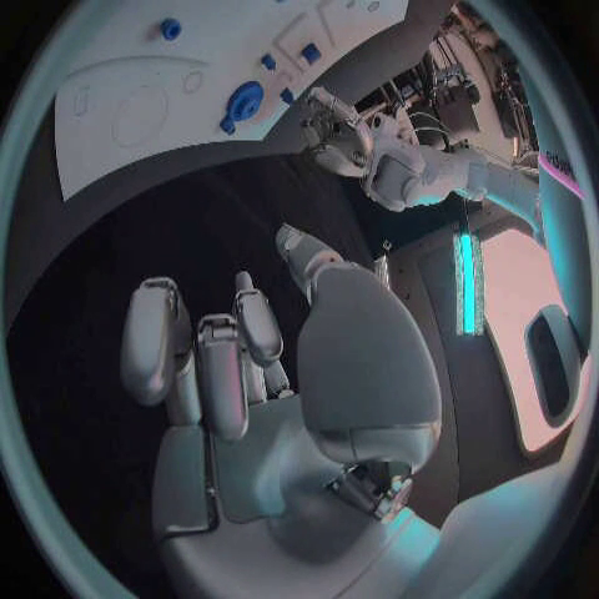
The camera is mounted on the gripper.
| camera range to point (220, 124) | 19.1 cm |
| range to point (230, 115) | 18.1 cm |
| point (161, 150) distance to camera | 14.5 cm |
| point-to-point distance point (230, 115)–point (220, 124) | 2.2 cm |
